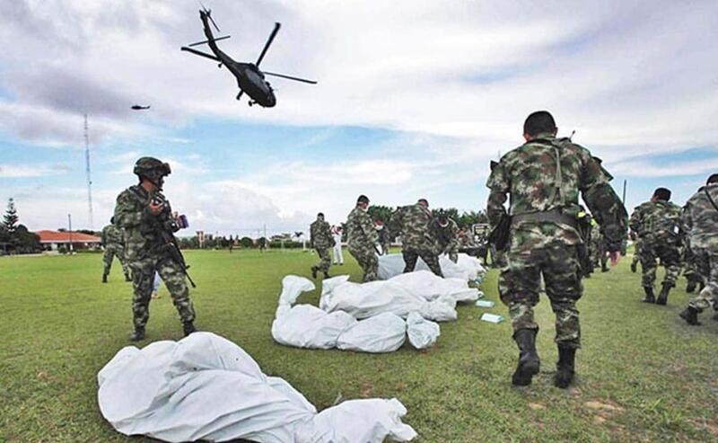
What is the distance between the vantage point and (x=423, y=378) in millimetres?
3096

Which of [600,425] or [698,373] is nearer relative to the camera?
[600,425]

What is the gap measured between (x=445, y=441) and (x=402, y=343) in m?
1.66

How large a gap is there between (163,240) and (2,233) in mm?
67344

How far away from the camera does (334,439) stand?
1.94 m

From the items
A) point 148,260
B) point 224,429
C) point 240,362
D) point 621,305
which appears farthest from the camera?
point 621,305

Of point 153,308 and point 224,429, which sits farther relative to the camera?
point 153,308

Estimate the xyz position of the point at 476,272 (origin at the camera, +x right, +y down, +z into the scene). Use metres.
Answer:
(2.53, 1.11, 9.45)

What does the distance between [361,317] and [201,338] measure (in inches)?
99.7

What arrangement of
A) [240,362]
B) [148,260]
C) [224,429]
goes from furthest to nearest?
[148,260] → [240,362] → [224,429]

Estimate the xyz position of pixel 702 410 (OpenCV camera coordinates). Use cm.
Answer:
(199, 109, 253)

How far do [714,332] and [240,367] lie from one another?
4.71 metres

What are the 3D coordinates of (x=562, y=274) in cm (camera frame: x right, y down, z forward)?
(134, 35, 289)

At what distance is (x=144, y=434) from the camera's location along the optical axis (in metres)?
2.18

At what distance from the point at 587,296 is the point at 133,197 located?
6.60 metres

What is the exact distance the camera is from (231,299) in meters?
7.14

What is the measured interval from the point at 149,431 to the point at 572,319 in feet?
8.53

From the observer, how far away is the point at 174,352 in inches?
93.2

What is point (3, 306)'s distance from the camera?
6.88 m

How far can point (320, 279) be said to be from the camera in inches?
422

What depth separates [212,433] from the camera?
2.09m

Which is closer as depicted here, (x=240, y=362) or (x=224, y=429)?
(x=224, y=429)

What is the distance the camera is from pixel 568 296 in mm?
2926
